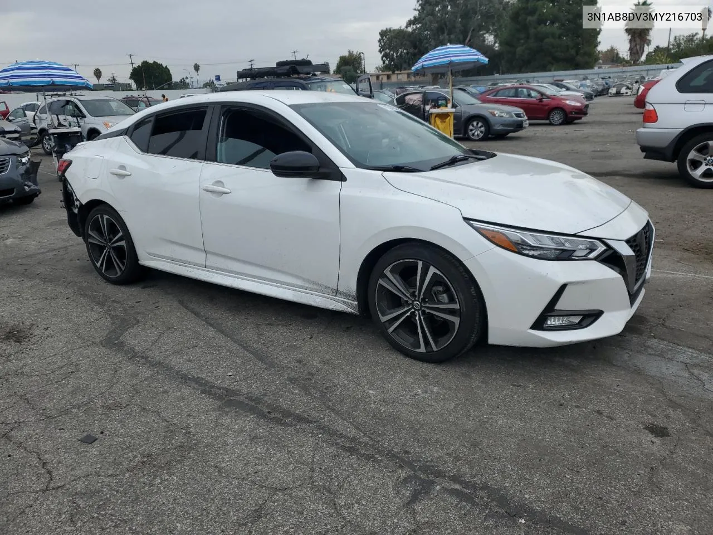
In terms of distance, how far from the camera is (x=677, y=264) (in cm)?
544

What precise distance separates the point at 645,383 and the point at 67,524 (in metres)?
2.99

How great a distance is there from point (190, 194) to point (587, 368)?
9.83 feet

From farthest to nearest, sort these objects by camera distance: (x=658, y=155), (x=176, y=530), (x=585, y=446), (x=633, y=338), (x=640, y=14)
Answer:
(x=640, y=14) → (x=658, y=155) → (x=633, y=338) → (x=585, y=446) → (x=176, y=530)

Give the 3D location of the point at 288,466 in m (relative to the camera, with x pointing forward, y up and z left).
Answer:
(2.72, -0.91, 0.31)

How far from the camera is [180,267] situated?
474cm

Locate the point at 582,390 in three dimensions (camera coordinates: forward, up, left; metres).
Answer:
(3.31, -0.69, -1.26)

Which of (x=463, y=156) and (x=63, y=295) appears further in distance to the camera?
(x=63, y=295)

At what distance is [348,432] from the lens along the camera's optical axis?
297 cm

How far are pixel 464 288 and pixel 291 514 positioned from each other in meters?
1.56

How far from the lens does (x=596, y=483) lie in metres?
2.56

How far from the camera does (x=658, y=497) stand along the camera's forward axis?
2.45 metres

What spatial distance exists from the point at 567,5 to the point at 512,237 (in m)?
73.4

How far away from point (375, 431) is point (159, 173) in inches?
111

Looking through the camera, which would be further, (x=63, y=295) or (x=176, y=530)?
(x=63, y=295)

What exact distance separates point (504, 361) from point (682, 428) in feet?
3.42

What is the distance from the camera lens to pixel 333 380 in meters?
3.52

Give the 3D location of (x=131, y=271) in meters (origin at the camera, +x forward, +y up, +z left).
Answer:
(5.16, -0.04, 1.95)

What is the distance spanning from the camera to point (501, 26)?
7669 cm

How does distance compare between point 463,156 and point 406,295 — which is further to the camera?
point 463,156

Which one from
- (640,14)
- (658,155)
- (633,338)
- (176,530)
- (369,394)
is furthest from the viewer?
(640,14)

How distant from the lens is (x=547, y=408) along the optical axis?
3150 mm

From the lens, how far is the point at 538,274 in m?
3.17
